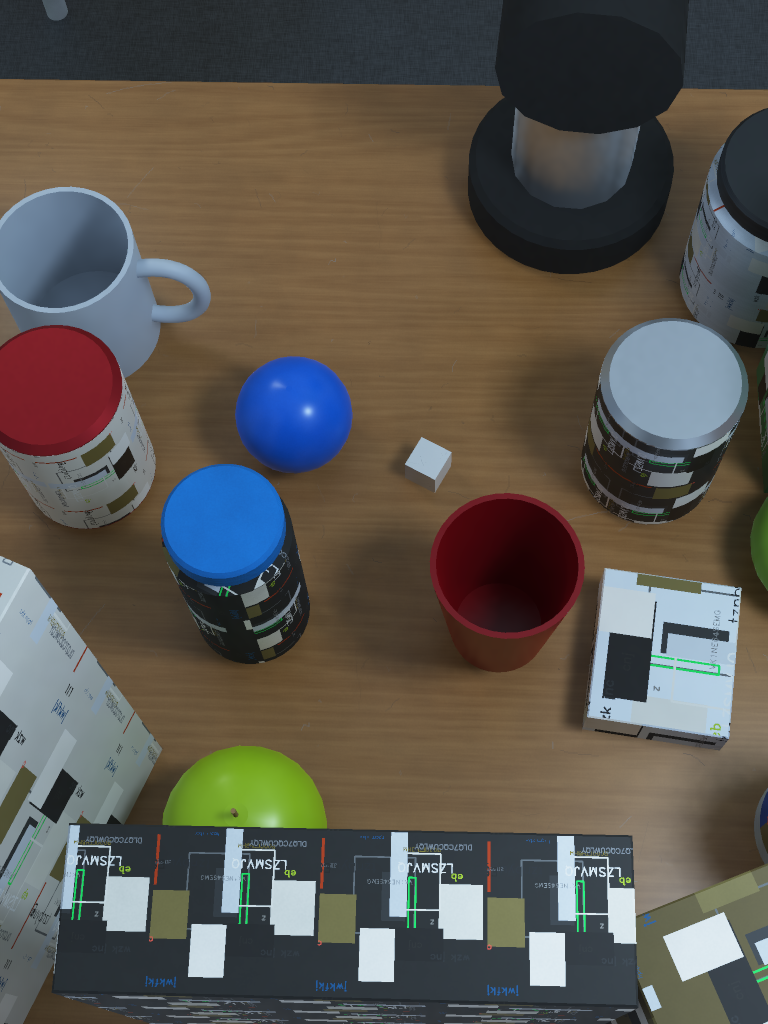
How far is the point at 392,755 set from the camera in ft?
2.60

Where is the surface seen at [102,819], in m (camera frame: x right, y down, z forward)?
(-0.139, 0.152, 0.742)

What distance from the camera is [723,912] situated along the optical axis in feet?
1.84

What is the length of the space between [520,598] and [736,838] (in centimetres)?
16.8

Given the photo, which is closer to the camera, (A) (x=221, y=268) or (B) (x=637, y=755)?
(B) (x=637, y=755)

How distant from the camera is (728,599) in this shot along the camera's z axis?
2.597 ft

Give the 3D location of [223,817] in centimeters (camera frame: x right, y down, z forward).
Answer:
(-7.6, 14.5, 70.9)

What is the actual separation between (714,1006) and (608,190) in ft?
1.59

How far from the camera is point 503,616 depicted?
81.7 centimetres

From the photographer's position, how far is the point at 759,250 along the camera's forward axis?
0.78 metres

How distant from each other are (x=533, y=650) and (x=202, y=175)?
1.235ft

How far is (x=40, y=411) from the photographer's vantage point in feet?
2.47

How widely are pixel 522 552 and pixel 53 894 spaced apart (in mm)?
290

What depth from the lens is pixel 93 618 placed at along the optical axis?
827 millimetres

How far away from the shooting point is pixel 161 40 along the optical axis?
1.98 metres

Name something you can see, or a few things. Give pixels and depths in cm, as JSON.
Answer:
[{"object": "cup", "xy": [505, 577], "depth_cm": 81.7}]

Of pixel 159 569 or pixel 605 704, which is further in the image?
pixel 159 569

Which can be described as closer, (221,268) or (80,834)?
(80,834)
